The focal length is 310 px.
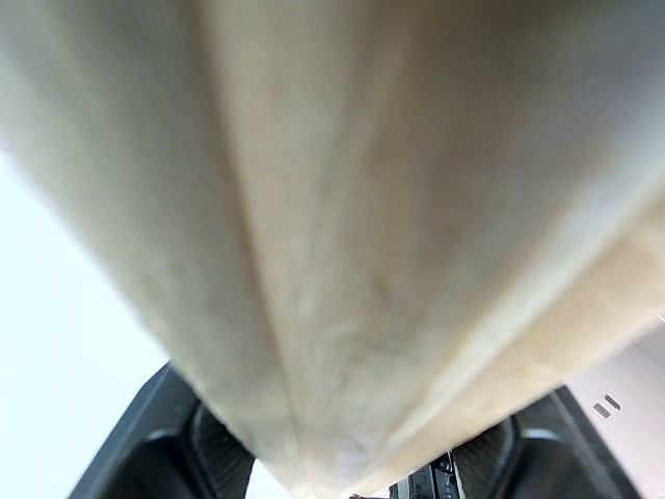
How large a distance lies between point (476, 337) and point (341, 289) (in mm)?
23

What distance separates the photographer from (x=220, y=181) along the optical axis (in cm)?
6.3

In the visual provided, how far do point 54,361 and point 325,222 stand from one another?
1.284 feet

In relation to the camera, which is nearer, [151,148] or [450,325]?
[450,325]

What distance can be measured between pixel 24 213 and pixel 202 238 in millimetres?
562

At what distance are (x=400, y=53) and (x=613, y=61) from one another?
4.8 cm

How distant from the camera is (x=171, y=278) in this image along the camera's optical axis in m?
0.061

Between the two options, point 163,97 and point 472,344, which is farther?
point 163,97

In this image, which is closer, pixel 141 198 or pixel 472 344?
pixel 472 344

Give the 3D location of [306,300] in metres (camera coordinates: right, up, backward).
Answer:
(-0.006, -0.005, -0.050)

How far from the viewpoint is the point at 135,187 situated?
83 mm

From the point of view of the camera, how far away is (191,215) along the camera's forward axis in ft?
0.207

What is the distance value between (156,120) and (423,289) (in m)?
0.074

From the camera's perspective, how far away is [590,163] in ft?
0.241

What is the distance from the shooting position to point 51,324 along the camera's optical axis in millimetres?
337

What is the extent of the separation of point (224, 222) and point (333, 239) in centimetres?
2.7

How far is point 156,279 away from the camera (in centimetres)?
6.5

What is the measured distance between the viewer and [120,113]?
0.084 metres

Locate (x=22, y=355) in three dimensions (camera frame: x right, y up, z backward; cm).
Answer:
(-29.9, -7.9, -29.0)

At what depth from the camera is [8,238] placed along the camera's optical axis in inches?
15.02

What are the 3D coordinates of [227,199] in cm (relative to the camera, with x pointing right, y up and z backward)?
(-2.2, 1.4, -6.0)
